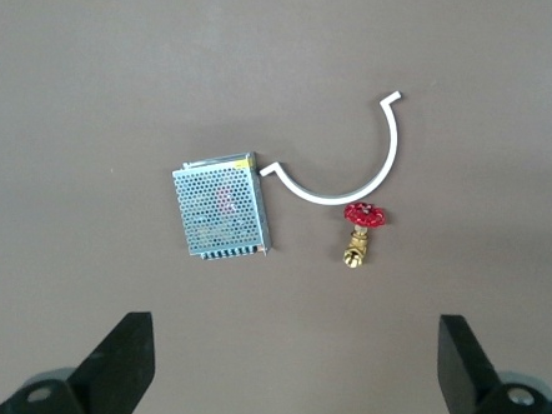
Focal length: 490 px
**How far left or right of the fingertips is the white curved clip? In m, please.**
0.002 m right

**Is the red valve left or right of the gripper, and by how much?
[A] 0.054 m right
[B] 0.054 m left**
A

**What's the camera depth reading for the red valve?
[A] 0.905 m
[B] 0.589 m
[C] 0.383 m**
B

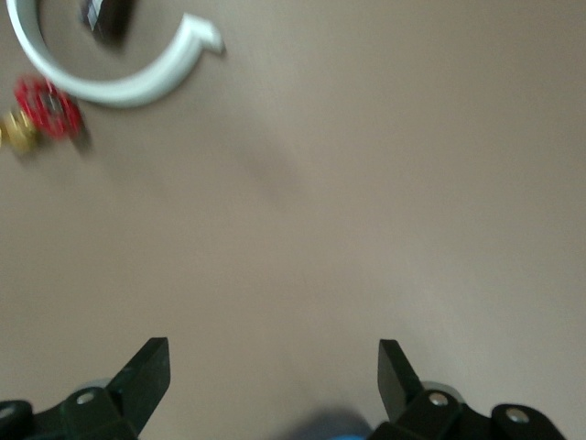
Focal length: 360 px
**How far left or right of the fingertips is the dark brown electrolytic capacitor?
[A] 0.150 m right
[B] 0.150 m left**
B

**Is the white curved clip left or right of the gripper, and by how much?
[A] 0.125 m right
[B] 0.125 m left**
B

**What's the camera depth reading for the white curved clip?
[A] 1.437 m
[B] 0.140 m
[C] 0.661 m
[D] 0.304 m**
D

